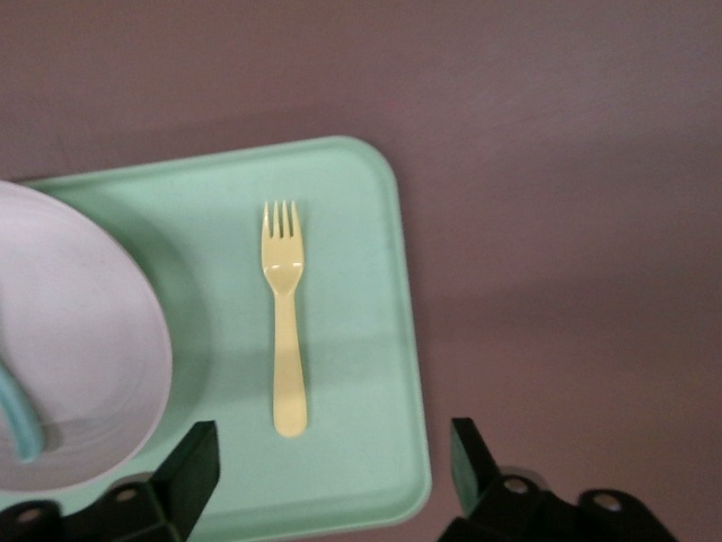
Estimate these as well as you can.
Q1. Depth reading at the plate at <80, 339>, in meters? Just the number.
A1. 0.275

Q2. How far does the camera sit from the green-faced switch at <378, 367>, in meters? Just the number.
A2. not visible

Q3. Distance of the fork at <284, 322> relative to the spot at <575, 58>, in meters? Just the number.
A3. 0.234

